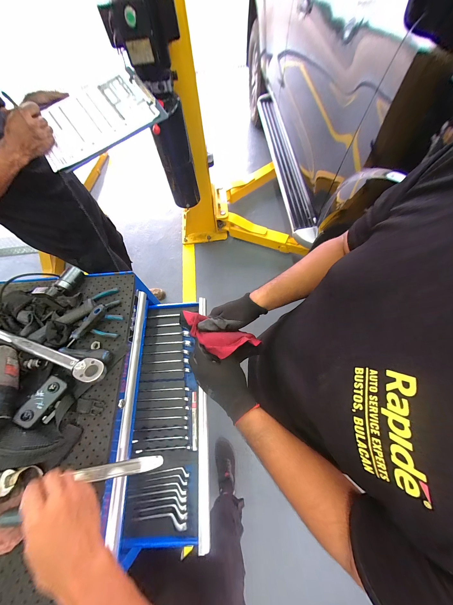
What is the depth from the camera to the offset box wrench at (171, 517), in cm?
48.0
